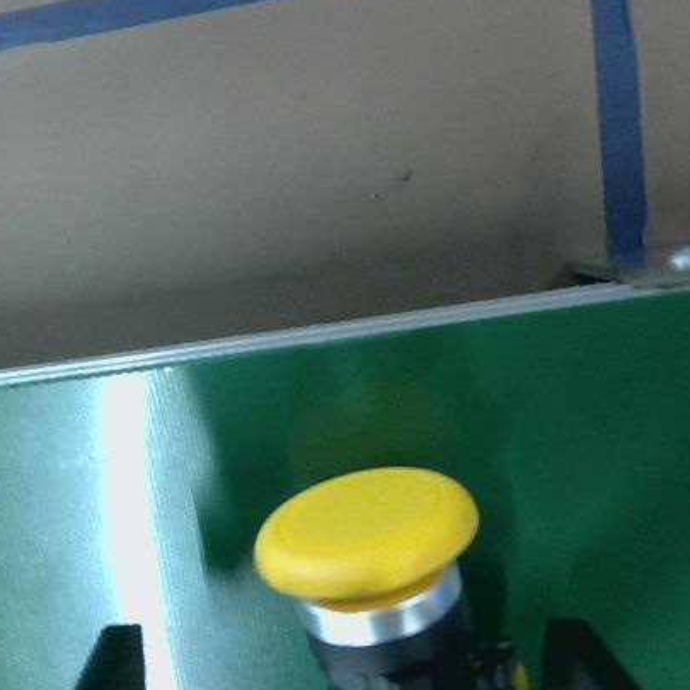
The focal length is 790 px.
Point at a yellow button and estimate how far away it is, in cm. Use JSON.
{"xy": [365, 537], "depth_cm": 13.5}
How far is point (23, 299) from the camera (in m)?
0.238
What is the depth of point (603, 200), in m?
0.208
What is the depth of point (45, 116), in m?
0.228
